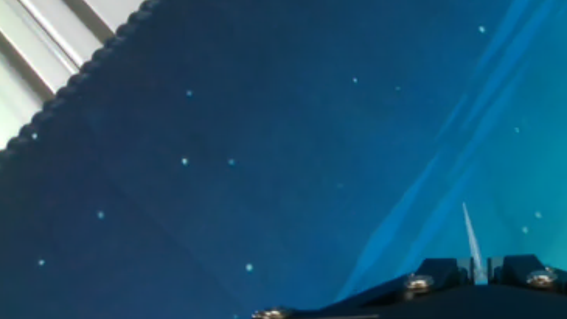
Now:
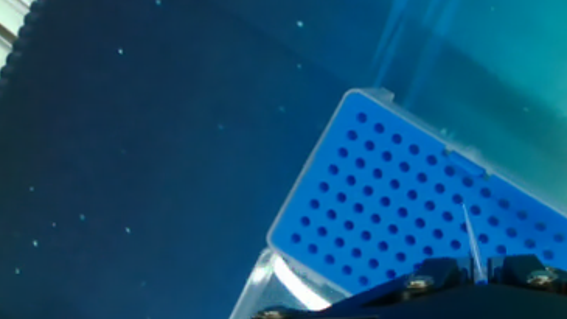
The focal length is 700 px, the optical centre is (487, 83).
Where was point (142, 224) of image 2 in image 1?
out of view
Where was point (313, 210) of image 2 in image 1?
out of view
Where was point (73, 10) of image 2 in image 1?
[5, 207]
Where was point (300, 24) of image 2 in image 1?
[250, 268]
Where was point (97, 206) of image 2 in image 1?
out of view
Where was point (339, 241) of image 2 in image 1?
out of view
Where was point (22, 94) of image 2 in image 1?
out of view
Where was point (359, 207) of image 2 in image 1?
out of view
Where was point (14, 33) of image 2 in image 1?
out of view
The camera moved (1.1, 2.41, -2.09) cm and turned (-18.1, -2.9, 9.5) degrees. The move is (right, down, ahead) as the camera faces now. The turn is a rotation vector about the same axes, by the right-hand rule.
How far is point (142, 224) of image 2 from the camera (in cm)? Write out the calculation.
Same point in image 1: out of view, so can't triangulate
Depth by eye ≈ 36.3 cm
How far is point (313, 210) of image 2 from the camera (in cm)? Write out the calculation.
Same point in image 1: out of view, so can't triangulate
Depth by eye ≈ 31.1 cm
